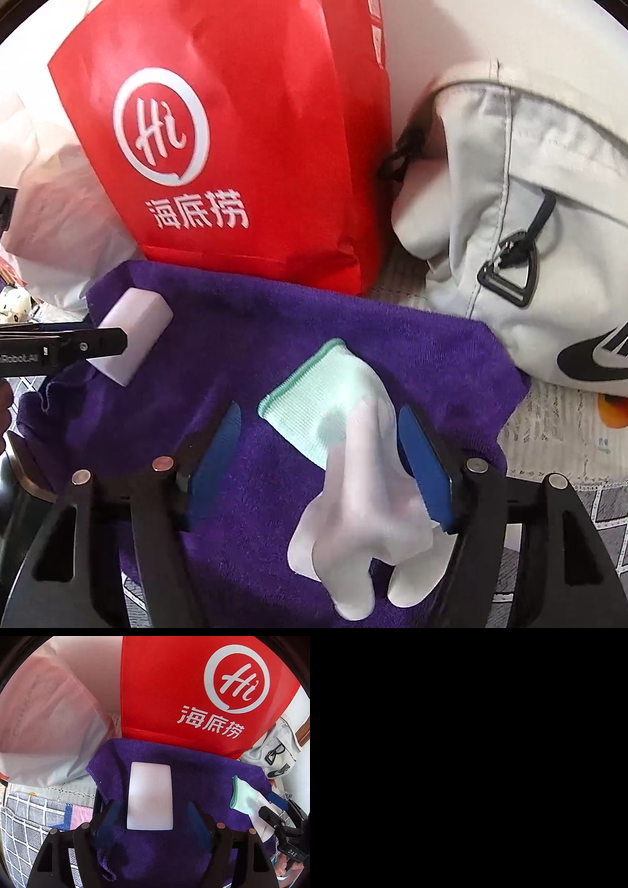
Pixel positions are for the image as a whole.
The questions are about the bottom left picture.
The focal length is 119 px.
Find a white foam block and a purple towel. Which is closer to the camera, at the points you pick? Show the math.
White foam block: pixel (150, 796), depth ≈ 13.0 cm
Purple towel: pixel (203, 775), depth ≈ 18.7 cm
Compare the depths: 13.0 < 18.7
Closer to the camera: white foam block
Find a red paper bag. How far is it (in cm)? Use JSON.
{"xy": [174, 684], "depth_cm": 8.8}
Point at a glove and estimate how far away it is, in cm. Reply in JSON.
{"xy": [244, 800], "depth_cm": 17.2}
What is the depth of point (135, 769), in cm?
14.1
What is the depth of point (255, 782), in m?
0.195
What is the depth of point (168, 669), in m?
0.074
